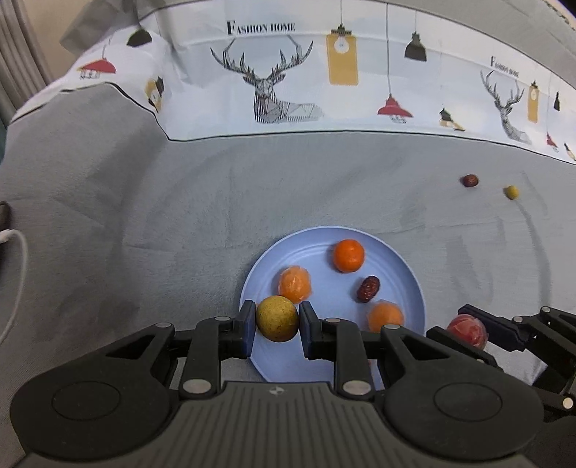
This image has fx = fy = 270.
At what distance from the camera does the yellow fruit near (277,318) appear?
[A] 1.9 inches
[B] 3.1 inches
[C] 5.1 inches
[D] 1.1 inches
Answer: C
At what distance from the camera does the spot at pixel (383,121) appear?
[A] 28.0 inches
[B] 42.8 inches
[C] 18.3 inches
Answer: C
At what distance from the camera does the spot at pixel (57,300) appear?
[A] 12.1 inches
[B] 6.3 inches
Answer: B
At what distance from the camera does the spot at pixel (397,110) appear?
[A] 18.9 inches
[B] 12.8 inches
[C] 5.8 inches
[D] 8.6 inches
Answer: A
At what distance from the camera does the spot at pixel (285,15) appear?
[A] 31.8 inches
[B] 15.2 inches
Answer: B
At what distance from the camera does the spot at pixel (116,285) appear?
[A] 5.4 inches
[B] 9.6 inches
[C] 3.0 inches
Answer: B
